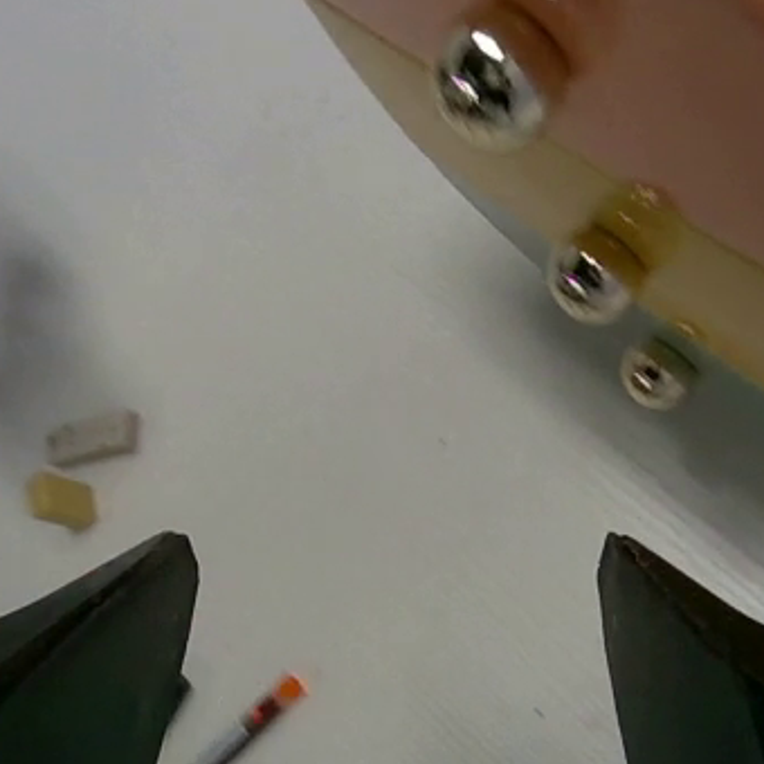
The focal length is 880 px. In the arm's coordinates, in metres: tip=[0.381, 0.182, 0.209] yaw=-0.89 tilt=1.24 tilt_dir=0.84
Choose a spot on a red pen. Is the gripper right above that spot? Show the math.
Red pen: at (261, 715)
Spot straight below the gripper: (643, 659)
Offset right in the picture ≈ -0.162 m
Offset up in the picture ≈ -0.018 m
Picture right, in the arm's axes = (cos(yaw), sin(yaw)) = (cos(-0.89), sin(-0.89)) = (0.629, -0.777)
Picture up, in the arm's axes = (-sin(yaw), cos(yaw)) = (0.777, 0.629)
Move = offset right * picture right + offset up * picture up = -0.162 * (0.629, -0.777) + (-0.018) * (0.777, 0.629) = (-0.116, 0.115) m
Target = tip + move = (0.381, 0.182) + (-0.116, 0.115) = (0.265, 0.297) m
Distance to move = sqrt((-0.116)^2 + 0.115^2) = 0.163 m
Lined up (within 0.02 m)? 0.163 >= 0.02, so no
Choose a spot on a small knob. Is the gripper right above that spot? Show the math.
Small knob: at (502, 75)
Spot straight below the gripper: (643, 659)
Offset right in the picture ≈ 0.029 m (measured parallel to the ground, though from here the point appears left of the landing spot)
Offset up in the picture ≈ 0.072 m
Picture right, in the arm's axes = (cos(yaw), sin(yaw)) = (cos(-0.89), sin(-0.89)) = (0.629, -0.777)
Picture up, in the arm's axes = (-sin(yaw), cos(yaw)) = (0.777, 0.629)
Move = offset right * picture right + offset up * picture up = 0.029 * (0.629, -0.777) + 0.072 * (0.777, 0.629) = (0.074, 0.023) m
Target = tip + move = (0.381, 0.182) + (0.074, 0.023) = (0.455, 0.205) m
Distance to move = sqrt(0.074^2 + 0.023^2) = 0.077 m
Lined up (within 0.02 m)? 0.077 >= 0.02, so no
